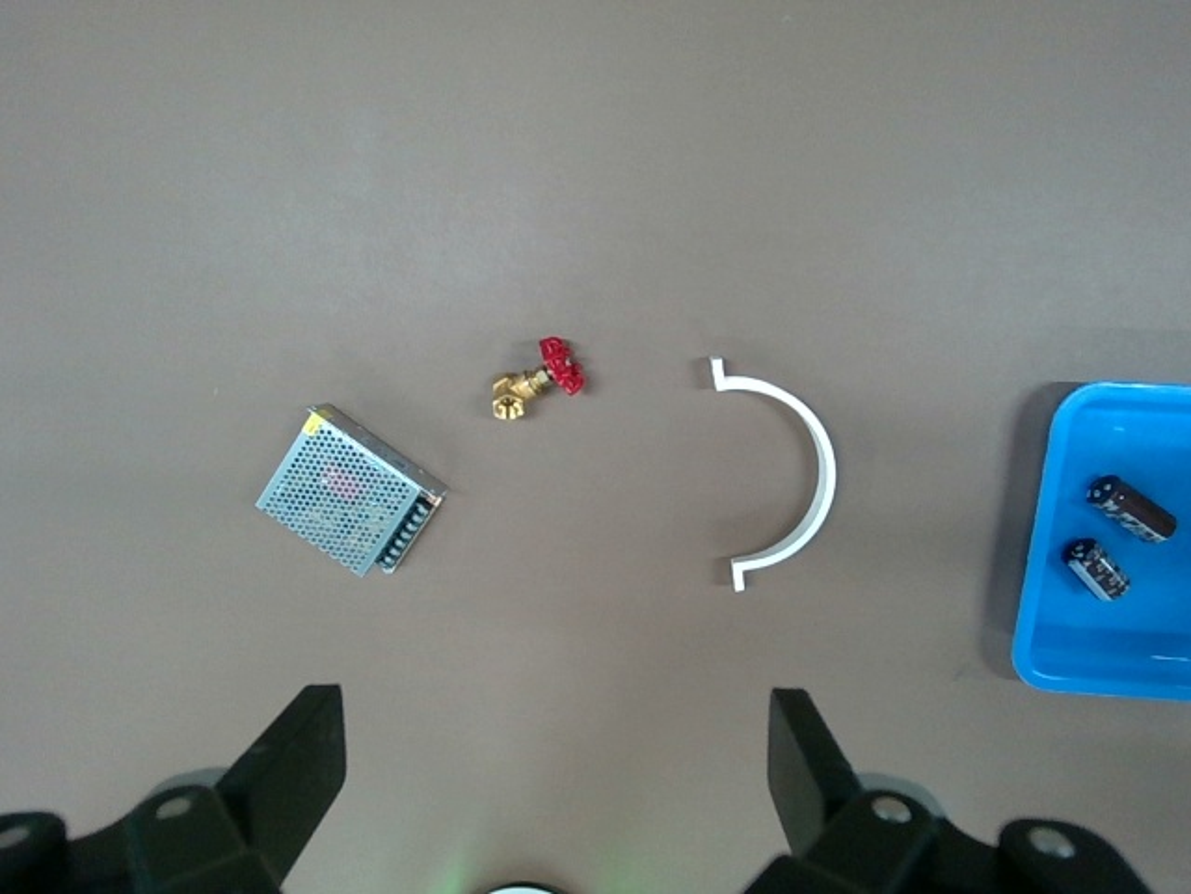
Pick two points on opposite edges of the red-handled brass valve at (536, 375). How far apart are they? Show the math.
Physical size: about 7.4 cm
Edges: (493, 395), (573, 359)
Apparent size = sqrt((573 - 493)^2 + (395 - 359)^2) = 88 px
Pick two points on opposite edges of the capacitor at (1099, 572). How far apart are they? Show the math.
Physical size: about 5.5 cm
Edges: (1071, 542), (1119, 594)
Apparent size = sqrt((1119 - 1071)^2 + (594 - 542)^2) = 71 px
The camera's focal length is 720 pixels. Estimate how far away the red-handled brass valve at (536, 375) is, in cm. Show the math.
Depth = focal length * physical size / apparent size = 720 * 7.4 / 88 = 60.5 cm
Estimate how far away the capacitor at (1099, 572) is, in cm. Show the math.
Depth = focal length * physical size / apparent size = 720 * 5.5 / 71 = 55.8 cm
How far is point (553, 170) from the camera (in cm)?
58.2
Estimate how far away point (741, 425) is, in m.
0.612
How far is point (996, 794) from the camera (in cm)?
66.5
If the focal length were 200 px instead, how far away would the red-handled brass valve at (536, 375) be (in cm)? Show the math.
Depth = focal length * physical size / apparent size = 200 * 7.4 / 88 = 16.8 cm
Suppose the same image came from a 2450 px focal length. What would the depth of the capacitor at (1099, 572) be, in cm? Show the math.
Depth = focal length * physical size / apparent size = 2450 * 5.5 / 71 = 189.8 cm
